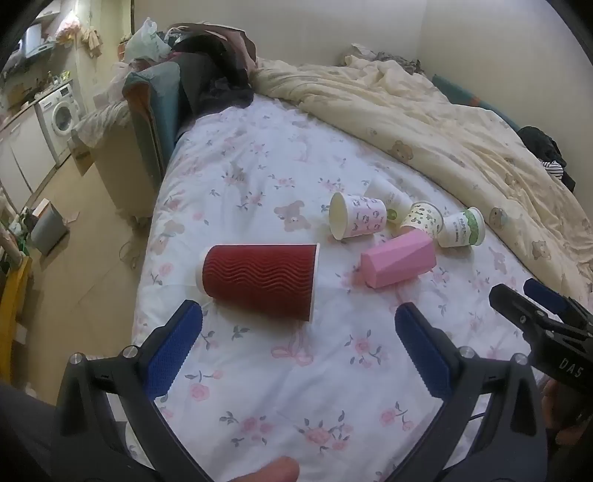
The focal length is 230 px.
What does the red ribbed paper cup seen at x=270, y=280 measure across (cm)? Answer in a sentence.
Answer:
The width of the red ribbed paper cup seen at x=270, y=280 is 6.9 cm.
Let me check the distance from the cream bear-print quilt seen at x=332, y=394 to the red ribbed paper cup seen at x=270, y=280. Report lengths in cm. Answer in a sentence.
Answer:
Measured in 3D, the distance from the cream bear-print quilt seen at x=332, y=394 to the red ribbed paper cup seen at x=270, y=280 is 14.1 cm.
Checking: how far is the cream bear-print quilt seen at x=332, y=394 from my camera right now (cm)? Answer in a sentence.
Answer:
The camera is separated from the cream bear-print quilt seen at x=332, y=394 by 20.0 cm.
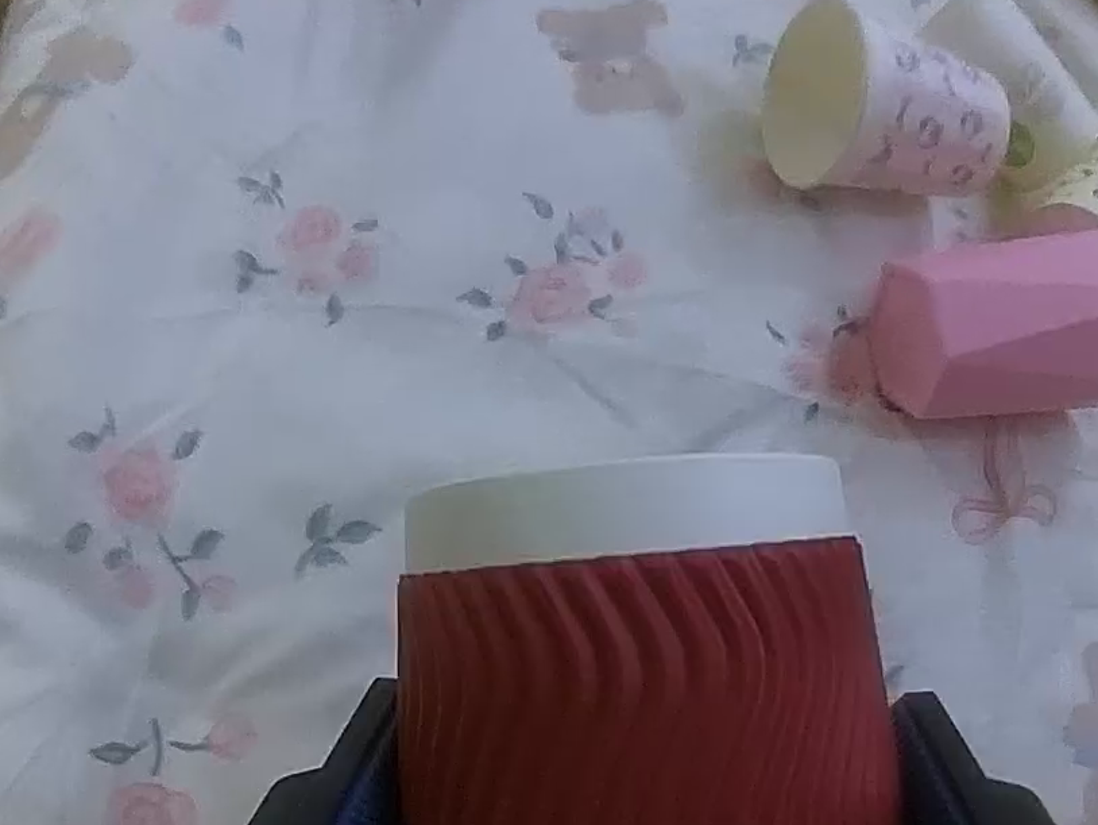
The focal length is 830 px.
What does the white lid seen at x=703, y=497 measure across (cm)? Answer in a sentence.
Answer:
The width of the white lid seen at x=703, y=497 is 1.1 cm.
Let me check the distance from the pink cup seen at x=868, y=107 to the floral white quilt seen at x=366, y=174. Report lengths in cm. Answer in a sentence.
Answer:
Measured in 3D, the distance from the pink cup seen at x=868, y=107 to the floral white quilt seen at x=366, y=174 is 15.5 cm.
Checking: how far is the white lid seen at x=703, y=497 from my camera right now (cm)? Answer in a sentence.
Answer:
The camera is separated from the white lid seen at x=703, y=497 by 9.2 cm.
